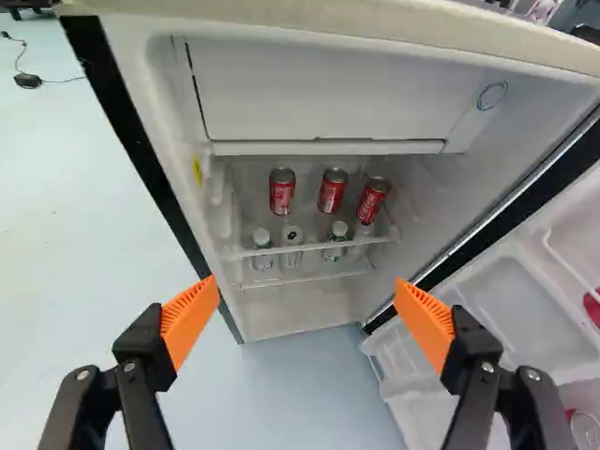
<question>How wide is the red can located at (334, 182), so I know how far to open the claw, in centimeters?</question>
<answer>5.0 centimeters</answer>
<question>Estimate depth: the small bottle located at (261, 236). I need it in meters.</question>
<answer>0.537 meters</answer>
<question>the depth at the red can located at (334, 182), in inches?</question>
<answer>19.1 inches</answer>
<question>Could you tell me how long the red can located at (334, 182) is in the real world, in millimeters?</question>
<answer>107 millimeters</answer>
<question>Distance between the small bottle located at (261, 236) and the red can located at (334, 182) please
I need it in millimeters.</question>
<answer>213 millimeters</answer>
